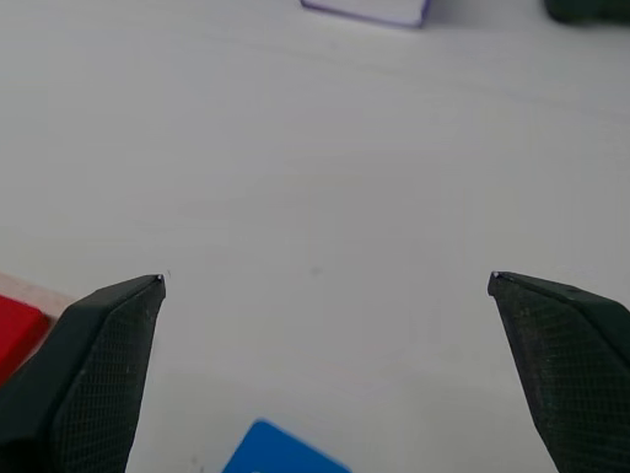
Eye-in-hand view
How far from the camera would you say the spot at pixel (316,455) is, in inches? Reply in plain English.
The spot at pixel (316,455) sits 5 inches from the camera.
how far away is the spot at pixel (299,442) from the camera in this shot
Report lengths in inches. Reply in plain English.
The camera is separated from the spot at pixel (299,442) by 5 inches.
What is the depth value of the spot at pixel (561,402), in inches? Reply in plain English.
Relative to the camera, the spot at pixel (561,402) sits at a depth of 3 inches.
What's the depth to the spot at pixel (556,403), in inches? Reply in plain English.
The spot at pixel (556,403) lies at roughly 3 inches from the camera.
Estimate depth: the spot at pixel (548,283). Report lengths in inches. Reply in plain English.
The spot at pixel (548,283) is at a depth of 4 inches.
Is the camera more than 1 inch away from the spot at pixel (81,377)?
Yep.
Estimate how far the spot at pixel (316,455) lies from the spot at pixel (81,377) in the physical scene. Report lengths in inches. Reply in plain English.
The 3D distance between the spot at pixel (81,377) and the spot at pixel (316,455) comes to 4 inches.
